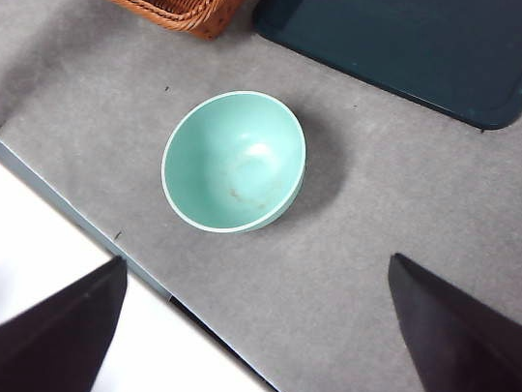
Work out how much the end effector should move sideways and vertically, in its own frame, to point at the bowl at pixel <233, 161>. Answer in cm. left 2.3 cm, down 6.9 cm
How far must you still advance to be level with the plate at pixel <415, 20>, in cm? 31.5 cm
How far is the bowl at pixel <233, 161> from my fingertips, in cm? 27.8 cm
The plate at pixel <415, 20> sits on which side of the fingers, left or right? right
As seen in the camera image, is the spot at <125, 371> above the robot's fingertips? no
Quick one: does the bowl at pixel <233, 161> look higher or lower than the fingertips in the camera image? higher
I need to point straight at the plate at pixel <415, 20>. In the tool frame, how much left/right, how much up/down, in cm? right 14.3 cm, up 5.0 cm
